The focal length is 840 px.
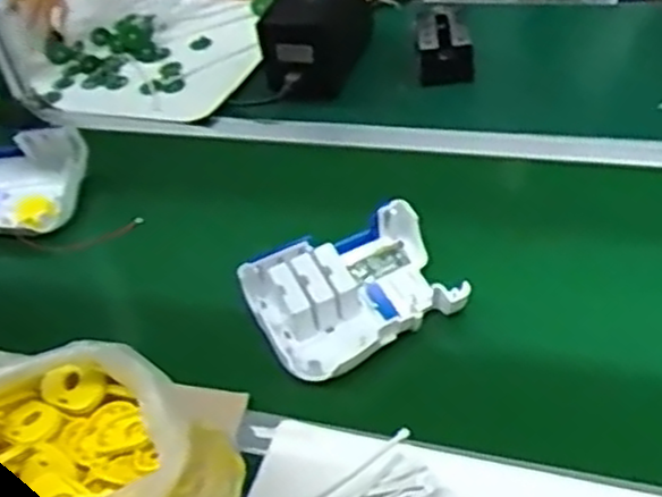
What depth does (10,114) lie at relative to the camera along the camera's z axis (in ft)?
3.636

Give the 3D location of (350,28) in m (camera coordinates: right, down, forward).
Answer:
(0.026, -0.288, 1.106)

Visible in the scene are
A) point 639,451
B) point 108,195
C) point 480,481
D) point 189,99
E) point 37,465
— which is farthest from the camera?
point 189,99

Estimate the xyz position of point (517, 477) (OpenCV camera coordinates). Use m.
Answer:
(0.145, 0.177, 0.653)

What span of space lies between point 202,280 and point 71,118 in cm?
36.3

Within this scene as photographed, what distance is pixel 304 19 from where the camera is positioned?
41.16 inches

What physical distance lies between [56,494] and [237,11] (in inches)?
36.20

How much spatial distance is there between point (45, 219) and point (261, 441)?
0.390 meters

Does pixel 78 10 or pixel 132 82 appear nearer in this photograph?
pixel 132 82

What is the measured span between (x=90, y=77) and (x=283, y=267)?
1.803 ft

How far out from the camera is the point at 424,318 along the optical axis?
0.778 meters

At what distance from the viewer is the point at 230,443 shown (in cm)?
69.2

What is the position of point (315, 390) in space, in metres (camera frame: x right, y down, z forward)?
(-0.014, 0.132, 0.783)

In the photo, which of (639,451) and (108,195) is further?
(108,195)

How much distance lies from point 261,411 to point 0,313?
0.313 meters

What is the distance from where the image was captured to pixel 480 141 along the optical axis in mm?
955

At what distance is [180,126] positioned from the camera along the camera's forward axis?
1049mm

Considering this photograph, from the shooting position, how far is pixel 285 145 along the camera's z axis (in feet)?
3.302

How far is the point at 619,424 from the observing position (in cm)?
75.5

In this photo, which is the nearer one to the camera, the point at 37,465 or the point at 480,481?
the point at 37,465

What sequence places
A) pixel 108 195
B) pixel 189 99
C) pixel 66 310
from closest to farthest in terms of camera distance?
1. pixel 66 310
2. pixel 108 195
3. pixel 189 99

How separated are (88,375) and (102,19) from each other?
0.852 meters

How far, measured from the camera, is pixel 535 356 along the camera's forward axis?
2.513 feet
